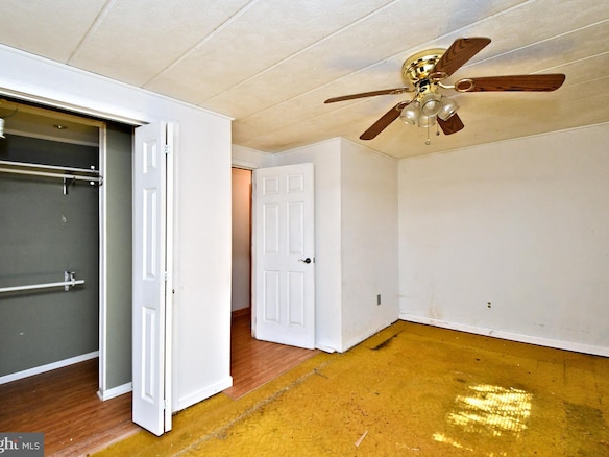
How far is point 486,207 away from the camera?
12.7 feet

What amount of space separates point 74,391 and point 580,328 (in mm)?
4965

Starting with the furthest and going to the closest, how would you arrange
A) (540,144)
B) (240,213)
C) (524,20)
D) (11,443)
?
1. (240,213)
2. (540,144)
3. (11,443)
4. (524,20)

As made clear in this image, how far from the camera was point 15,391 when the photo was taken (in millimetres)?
2559

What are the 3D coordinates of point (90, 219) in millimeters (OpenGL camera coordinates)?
(-2260, 93, -3210)

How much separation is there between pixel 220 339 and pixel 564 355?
3531mm

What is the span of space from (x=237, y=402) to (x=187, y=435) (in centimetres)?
46

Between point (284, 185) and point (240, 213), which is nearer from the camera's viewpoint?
point (284, 185)

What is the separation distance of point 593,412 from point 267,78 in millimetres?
3337

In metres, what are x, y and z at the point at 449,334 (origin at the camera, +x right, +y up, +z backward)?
(1.85, -1.35, -3.90)

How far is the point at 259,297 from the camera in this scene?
3810 mm

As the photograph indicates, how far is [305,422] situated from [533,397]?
185cm

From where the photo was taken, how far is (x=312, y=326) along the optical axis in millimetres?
3449

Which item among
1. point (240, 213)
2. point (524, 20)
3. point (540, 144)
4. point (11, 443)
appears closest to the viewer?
point (524, 20)

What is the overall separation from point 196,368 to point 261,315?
4.47ft

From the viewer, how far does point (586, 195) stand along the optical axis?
3.27 metres

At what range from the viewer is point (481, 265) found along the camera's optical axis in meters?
3.90

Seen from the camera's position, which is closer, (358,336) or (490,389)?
(490,389)

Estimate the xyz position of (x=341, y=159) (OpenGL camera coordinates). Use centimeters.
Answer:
(41, 77, -341)

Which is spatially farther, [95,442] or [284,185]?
[284,185]

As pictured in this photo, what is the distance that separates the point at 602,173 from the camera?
3199 millimetres

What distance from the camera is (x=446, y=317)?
13.6 ft

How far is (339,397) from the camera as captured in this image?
97.0 inches
